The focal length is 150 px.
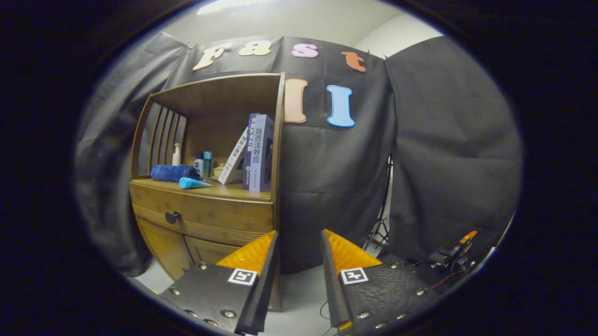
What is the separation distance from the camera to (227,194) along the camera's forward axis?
34.8 cm

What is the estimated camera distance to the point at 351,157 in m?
0.820

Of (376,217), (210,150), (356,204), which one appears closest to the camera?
(210,150)

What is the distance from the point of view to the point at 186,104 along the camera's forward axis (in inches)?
17.64

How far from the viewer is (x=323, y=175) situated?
0.811 m

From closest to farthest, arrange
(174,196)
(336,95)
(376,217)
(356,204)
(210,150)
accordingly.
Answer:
(174,196) < (210,150) < (336,95) < (356,204) < (376,217)

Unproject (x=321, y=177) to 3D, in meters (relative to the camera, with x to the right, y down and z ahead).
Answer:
(0.098, 0.020, 0.811)

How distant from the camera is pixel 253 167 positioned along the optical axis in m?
0.418

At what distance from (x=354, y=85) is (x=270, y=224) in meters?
1.019

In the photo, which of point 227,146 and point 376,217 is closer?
point 227,146

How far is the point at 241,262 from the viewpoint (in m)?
0.080

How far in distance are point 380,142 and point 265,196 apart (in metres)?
0.828

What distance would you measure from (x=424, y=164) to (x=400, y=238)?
2.110 ft

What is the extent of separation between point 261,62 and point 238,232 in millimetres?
1005

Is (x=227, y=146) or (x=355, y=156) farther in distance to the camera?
(x=355, y=156)

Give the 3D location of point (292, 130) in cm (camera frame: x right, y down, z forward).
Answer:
(-5.5, -25.9, 75.9)

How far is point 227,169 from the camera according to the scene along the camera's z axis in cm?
51.7

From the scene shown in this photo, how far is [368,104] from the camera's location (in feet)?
2.720

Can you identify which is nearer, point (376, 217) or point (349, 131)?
point (349, 131)

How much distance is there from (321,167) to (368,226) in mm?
663

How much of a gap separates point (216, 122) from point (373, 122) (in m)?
0.903

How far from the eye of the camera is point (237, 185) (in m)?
0.526

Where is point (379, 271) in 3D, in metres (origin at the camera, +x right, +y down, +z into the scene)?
(0.043, 0.062, 0.060)
